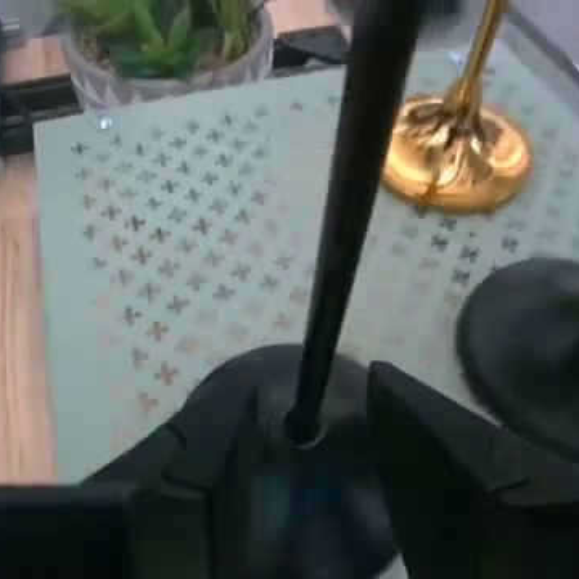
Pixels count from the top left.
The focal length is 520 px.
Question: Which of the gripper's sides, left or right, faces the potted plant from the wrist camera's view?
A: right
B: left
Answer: B

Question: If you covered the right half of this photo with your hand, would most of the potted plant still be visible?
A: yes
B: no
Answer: A

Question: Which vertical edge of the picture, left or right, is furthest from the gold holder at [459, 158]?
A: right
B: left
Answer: B

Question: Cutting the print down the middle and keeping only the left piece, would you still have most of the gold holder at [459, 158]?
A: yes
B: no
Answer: B

